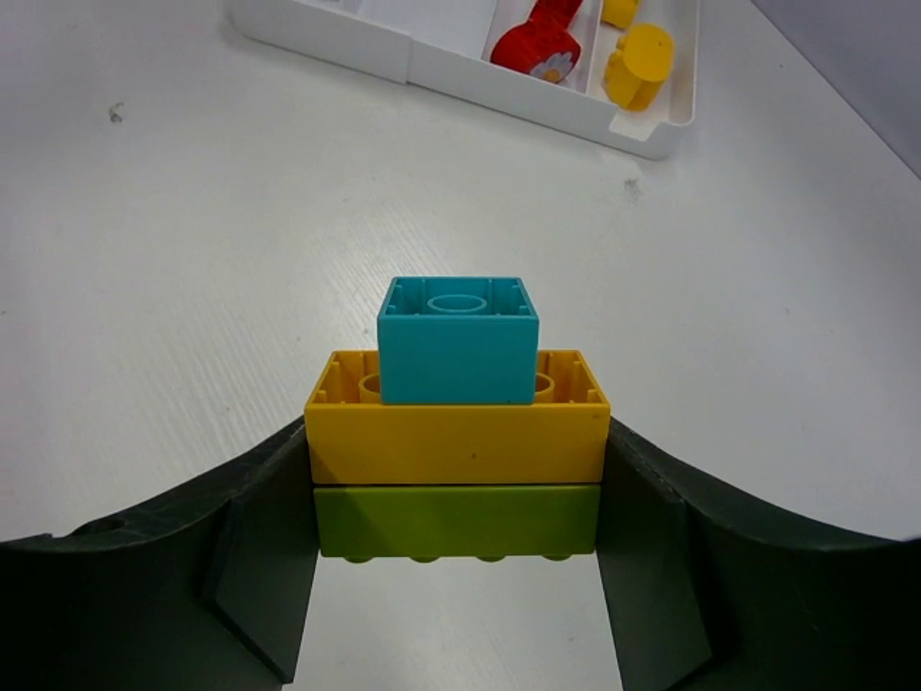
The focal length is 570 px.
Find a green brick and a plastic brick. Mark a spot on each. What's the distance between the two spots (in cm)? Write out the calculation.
Green brick: pixel (494, 518), depth: about 12.7 cm
Plastic brick: pixel (455, 337), depth: about 11.1 cm
Gap in the image plane: about 4.1 cm
Depth gap = 12.7 - 11.1 = 1.6 cm
Distance = sqrt(gap in the image plane^2 + depth gap^2) = sqrt(4.1^2 + 1.6^2) = 4.4 cm
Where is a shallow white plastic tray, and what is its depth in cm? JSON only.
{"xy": [418, 42], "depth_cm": 38.1}
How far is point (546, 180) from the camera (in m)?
0.405
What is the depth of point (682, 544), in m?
0.078
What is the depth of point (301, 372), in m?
0.319
